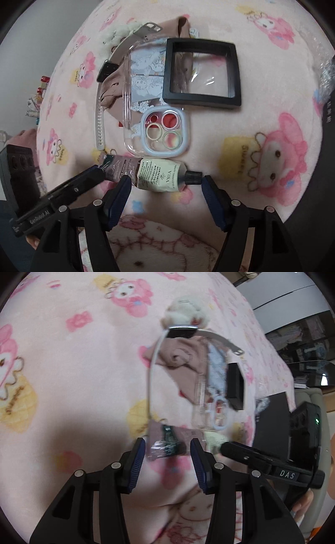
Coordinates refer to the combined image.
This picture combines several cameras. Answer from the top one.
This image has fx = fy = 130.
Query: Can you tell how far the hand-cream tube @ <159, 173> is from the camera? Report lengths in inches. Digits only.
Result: 4.5
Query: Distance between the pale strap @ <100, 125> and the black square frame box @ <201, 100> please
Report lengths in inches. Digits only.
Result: 5.9
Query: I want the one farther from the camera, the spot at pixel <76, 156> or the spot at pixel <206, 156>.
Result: spot at pixel <76, 156>
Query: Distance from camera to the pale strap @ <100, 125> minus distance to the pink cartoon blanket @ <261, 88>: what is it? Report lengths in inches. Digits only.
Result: 3.4
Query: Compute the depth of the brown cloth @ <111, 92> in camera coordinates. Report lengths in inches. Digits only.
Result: 6.0
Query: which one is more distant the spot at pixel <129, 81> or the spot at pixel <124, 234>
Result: spot at pixel <129, 81>
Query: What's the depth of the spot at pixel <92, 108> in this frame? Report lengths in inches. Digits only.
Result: 7.2
